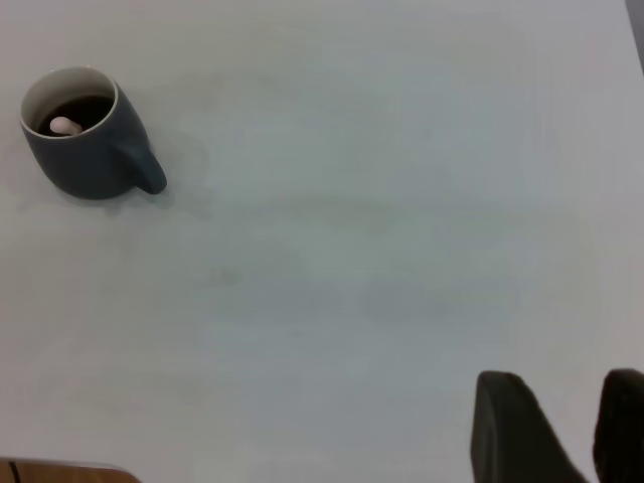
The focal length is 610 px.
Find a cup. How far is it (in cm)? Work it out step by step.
Pixel: (86, 162)
Edge pixels: (39, 165), (138, 116)
Size in the image = √((138 − 39)² + (165 − 116)²) = 110 px
Physical size ≈ 9.3 cm
Depth = focal length × physical size / size in the image = 610 × 9.3 / 110 = 51.6 cm
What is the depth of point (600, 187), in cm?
57.3
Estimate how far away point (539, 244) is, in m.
0.543
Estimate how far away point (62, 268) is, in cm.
53.3
